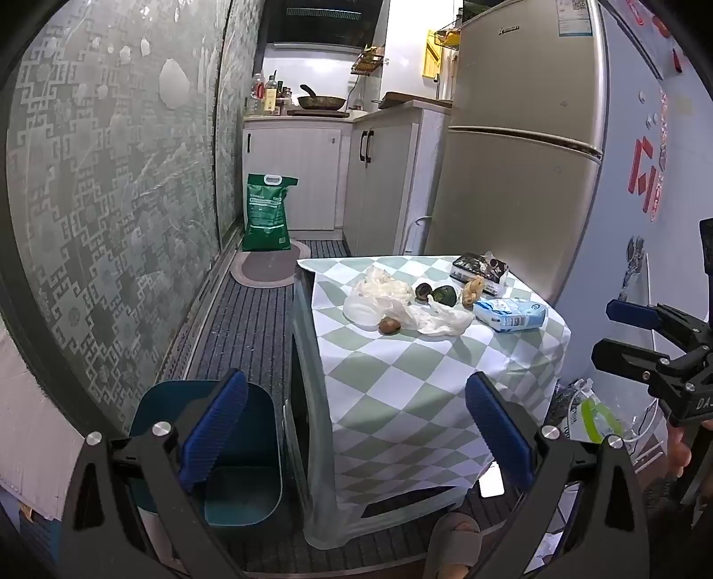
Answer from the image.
Q: What is the direct line distance between the point at 389,325 and the loose bag at 439,321 in millimetres?
A: 46 millimetres
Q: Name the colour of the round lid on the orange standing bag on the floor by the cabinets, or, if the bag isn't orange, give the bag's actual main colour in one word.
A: Green
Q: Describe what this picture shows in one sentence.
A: A robot's grippers are in front of a small table with a checkered cloth and assorted items on it, in a narrow kitchen with a fridge, cabinets and a patterned panel on the left.
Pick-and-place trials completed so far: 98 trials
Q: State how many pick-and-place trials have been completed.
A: 98 trials
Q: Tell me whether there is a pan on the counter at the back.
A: Yes, there is.
